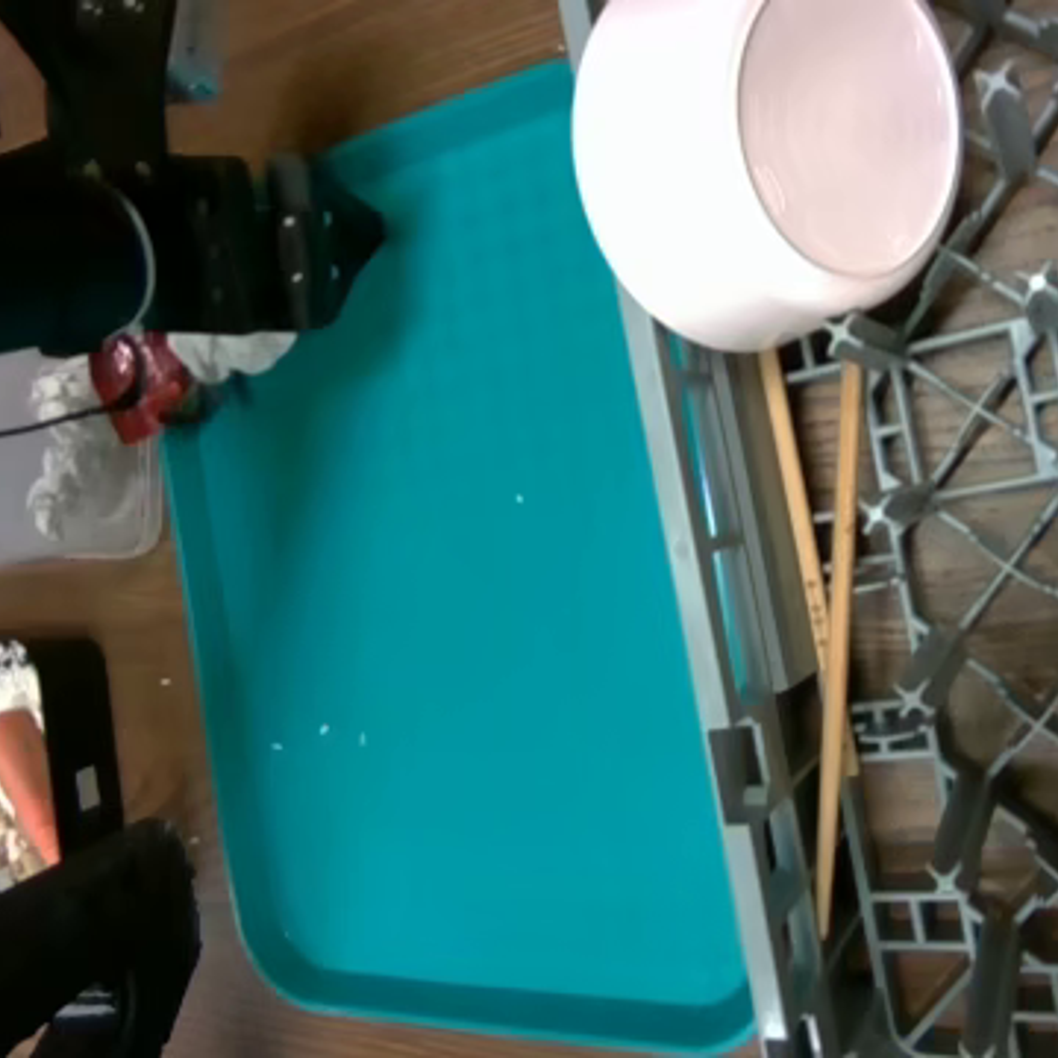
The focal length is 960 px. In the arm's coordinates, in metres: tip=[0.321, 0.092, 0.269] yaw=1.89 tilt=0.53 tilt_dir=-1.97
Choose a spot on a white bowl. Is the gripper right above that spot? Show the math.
White bowl: at (765, 107)
Where the gripper would land: (952, 560)
Offset right in the picture ~ -0.035 m
Offset up in the picture ~ 0.125 m
Picture right, in the arm's axes = (cos(yaw), sin(yaw)) = (cos(1.89), sin(1.89)) = (-0.314, 0.949)
Picture up, in the arm's axes = (-sin(yaw), cos(yaw)) = (-0.949, -0.314)
Move = offset right * picture right + offset up * picture up = -0.035 * (-0.314, 0.949) + 0.125 * (-0.949, -0.314) = (-0.108, -0.072) m
Goal = tip + move = (0.321, 0.092) + (-0.108, -0.072) = (0.213, 0.020) m
Distance to move = sqrt((-0.108)**2 + (-0.072)**2) = 0.130 m
Lined up (within 0.02 m)? 0.130 >= 0.02, so no
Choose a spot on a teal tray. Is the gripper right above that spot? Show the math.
Teal tray: at (465, 803)
Where the gripper would land: (952, 560)
Offset right in the picture ~ -0.215 m
Offset up in the picture ~ -0.127 m
Picture right, in the arm's axes = (cos(yaw), sin(yaw)) = (cos(1.89), sin(1.89)) = (-0.314, 0.949)
Picture up, in the arm's axes = (-sin(yaw), cos(yaw)) = (-0.949, -0.314)
Move = offset right * picture right + offset up * picture up = -0.215 * (-0.314, 0.949) + (-0.127) * (-0.949, -0.314) = (0.188, -0.164) m
Goal = tip + move = (0.321, 0.092) + (0.188, -0.164) = (0.509, -0.072) m
Distance to move = sqrt(0.188**2 + (-0.164)**2) = 0.249 m
Lined up (within 0.02 m)? 0.249 >= 0.02, so no
